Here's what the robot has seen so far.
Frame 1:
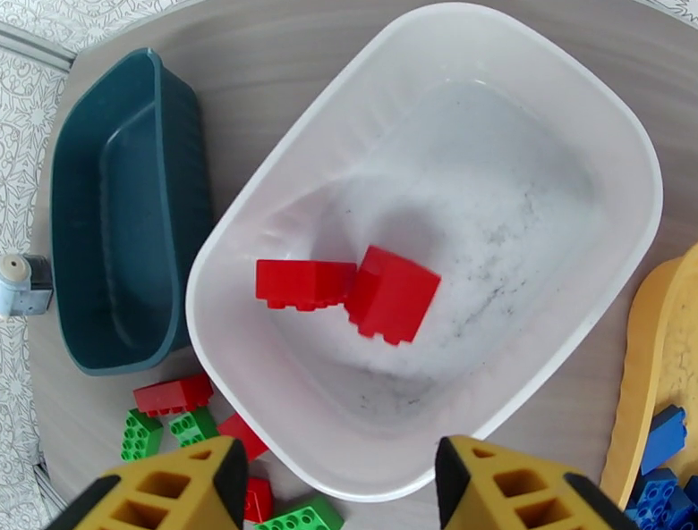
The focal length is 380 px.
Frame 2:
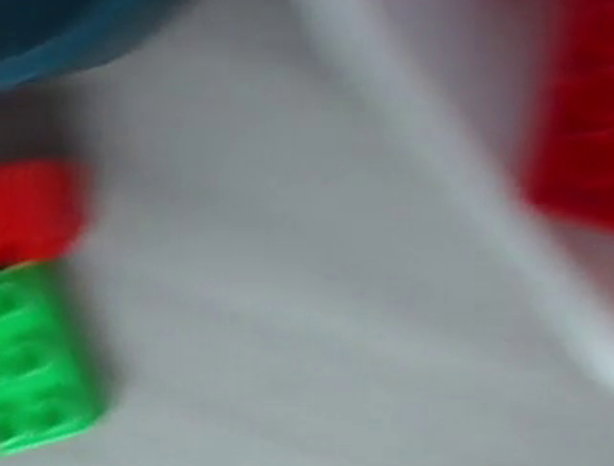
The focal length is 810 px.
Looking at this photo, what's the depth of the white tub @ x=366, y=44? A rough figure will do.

140 mm

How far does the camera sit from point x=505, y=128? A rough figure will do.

200 mm

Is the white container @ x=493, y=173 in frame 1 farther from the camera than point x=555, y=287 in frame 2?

yep

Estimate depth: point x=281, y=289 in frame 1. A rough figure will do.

174 mm

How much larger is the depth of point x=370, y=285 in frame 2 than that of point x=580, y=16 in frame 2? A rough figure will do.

31 mm

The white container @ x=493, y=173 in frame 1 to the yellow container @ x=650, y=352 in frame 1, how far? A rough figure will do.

130 mm

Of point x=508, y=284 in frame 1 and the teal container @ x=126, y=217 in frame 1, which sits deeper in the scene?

the teal container @ x=126, y=217 in frame 1

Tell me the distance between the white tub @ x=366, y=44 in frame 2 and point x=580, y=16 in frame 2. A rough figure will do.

69 mm

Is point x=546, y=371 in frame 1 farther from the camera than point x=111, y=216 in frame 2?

nope

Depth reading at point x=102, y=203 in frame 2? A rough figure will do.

215 mm

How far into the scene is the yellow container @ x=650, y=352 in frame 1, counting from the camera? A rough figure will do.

126 mm

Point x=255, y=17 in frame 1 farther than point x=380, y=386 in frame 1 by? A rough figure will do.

42 mm

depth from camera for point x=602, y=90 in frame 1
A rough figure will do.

125 mm

